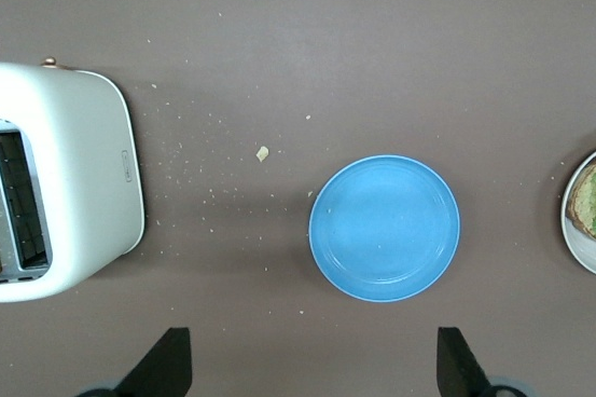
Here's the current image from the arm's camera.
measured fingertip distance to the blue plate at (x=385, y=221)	15.9 inches.
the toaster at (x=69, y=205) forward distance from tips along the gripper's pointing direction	8.7 inches.
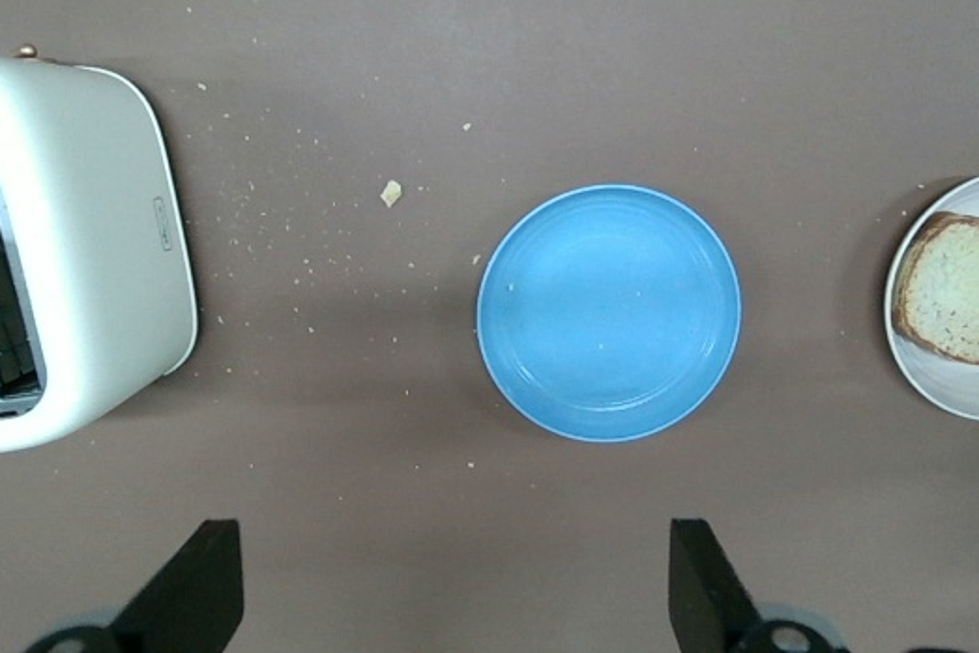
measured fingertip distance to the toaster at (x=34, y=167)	13.5 inches.
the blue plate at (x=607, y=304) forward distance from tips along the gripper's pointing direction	15.7 inches.
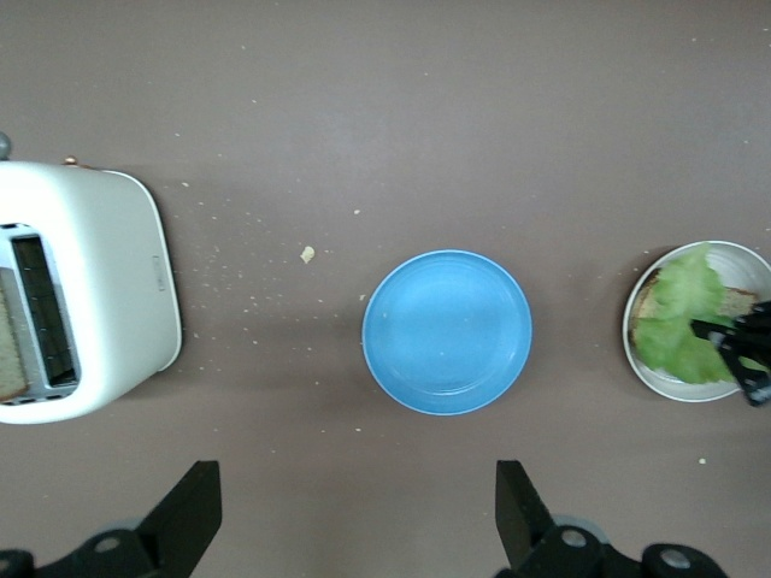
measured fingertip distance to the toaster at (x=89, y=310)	13.1 inches.
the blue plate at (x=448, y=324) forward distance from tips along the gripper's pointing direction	15.7 inches.
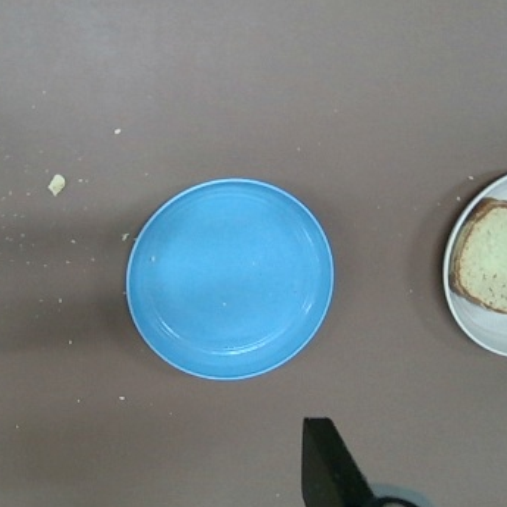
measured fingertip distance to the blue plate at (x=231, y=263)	15.7 inches.
